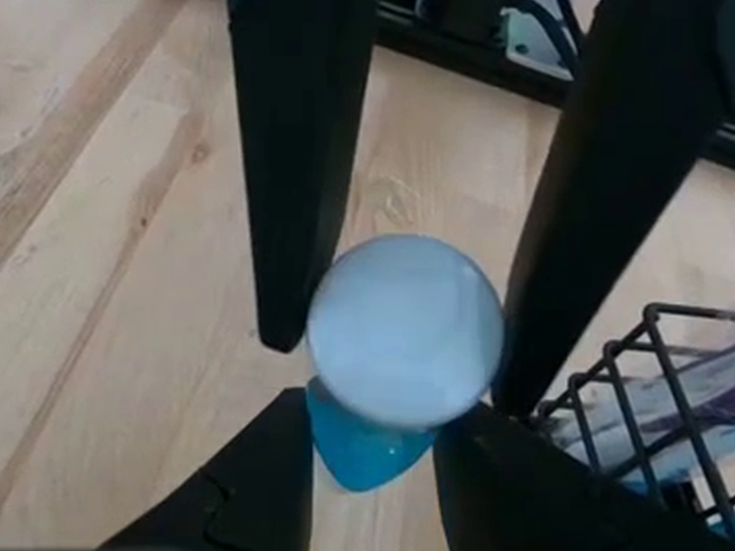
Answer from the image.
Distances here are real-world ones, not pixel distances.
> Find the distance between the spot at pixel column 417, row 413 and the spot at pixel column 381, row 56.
410 millimetres
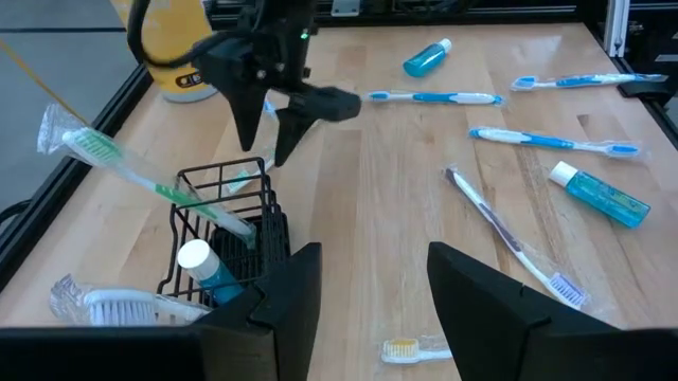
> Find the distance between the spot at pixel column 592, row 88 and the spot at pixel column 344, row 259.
434 millimetres
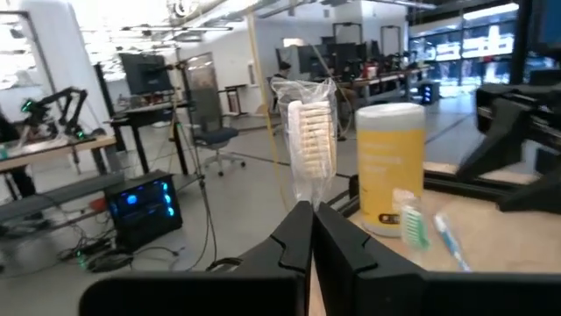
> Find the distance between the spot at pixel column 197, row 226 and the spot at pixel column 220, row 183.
962 millimetres
